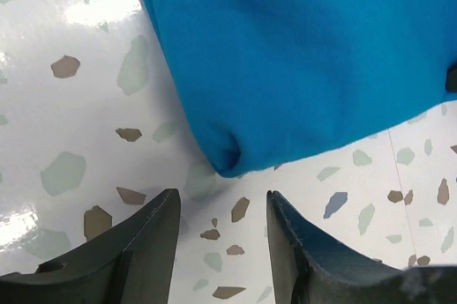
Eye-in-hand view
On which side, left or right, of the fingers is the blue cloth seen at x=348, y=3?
right
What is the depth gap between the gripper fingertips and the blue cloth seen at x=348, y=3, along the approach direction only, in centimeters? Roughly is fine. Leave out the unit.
7
